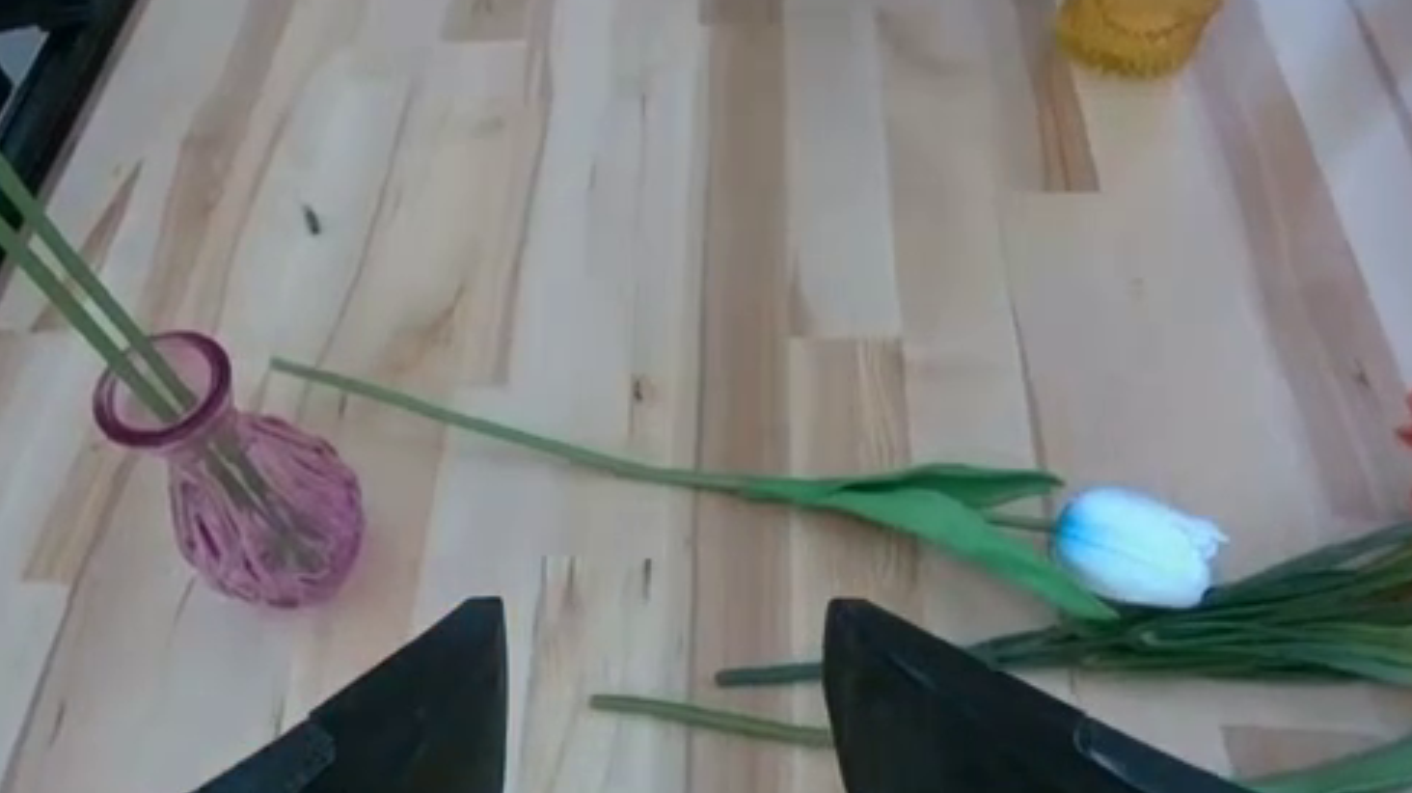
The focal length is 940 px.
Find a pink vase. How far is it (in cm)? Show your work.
Position in the image: (264, 513)
Opposite edges: (175, 528), (281, 421)
Apparent size = √((281 - 175)² + (528 - 421)²) = 151 px
Physical size ≈ 4.6 cm
Distance from the camera = focal length × physical size / apparent size = 940 × 4.6 / 151 = 28.6 cm
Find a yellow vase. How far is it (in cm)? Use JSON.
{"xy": [1138, 10], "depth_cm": 40.4}
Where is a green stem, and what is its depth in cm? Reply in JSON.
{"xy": [690, 716], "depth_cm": 30.5}
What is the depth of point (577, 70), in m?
0.461
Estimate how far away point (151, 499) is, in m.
0.363
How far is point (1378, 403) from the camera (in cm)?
33.6
